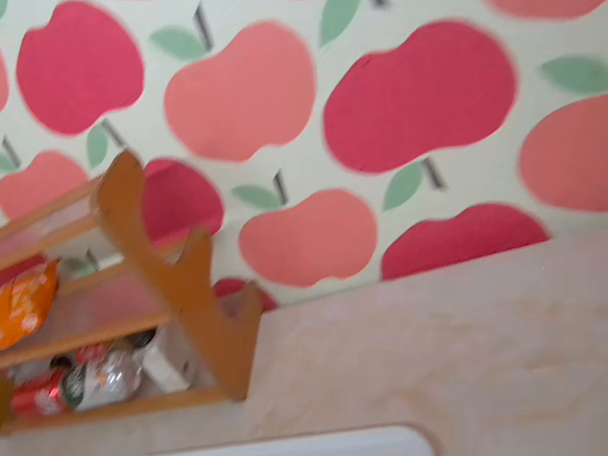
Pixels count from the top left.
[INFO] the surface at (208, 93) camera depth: 56.7 centimeters
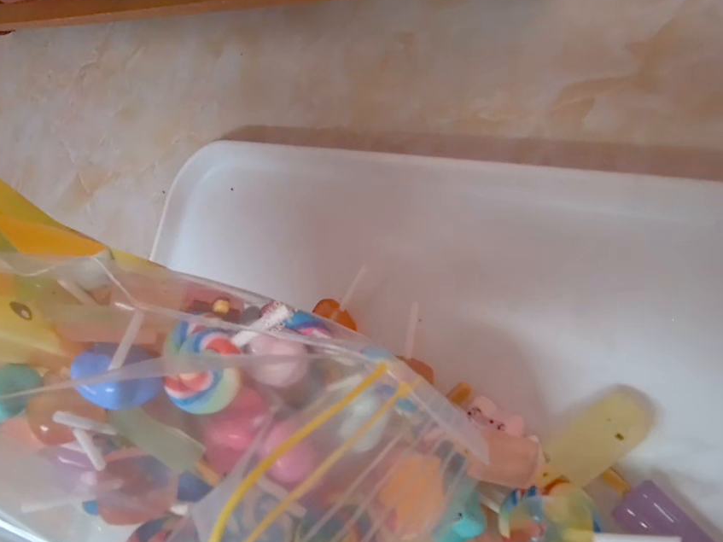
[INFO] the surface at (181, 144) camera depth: 33.2 centimeters
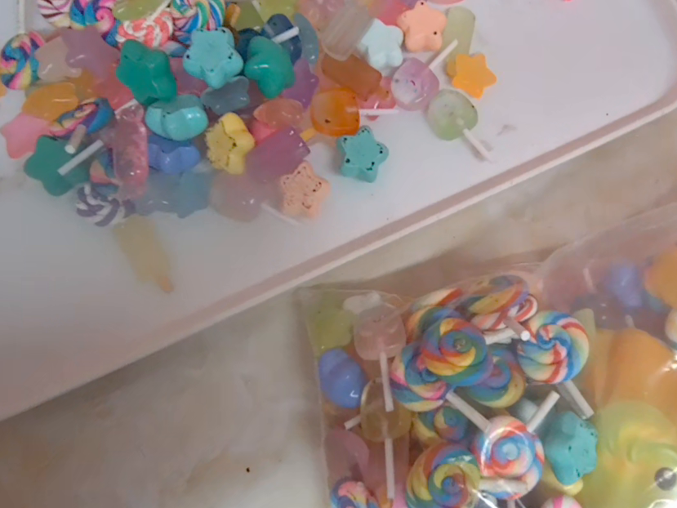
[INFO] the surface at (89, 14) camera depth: 26.2 centimeters
